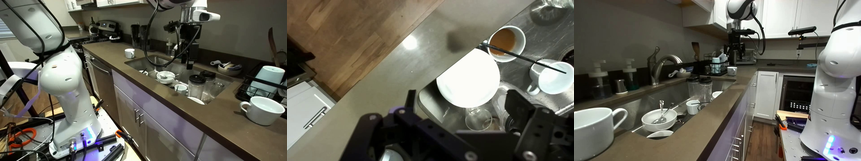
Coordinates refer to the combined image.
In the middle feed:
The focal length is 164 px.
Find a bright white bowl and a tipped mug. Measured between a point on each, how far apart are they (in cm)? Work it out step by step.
Bright white bowl: at (468, 78), depth ≈ 43.5 cm
Tipped mug: at (554, 78), depth ≈ 42.4 cm
Offset in the image plane ≈ 22.0 cm
Depth offset = 43.5 - 42.4 = 1.1 cm
Total distance = sqrt(offset in the image plane^2 + depth offset^2) = sqrt(22.0^2 + 1.1^2) = 22.0 cm
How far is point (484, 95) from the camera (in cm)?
43.8
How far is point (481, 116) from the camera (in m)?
0.48
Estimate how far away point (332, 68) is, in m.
1.35
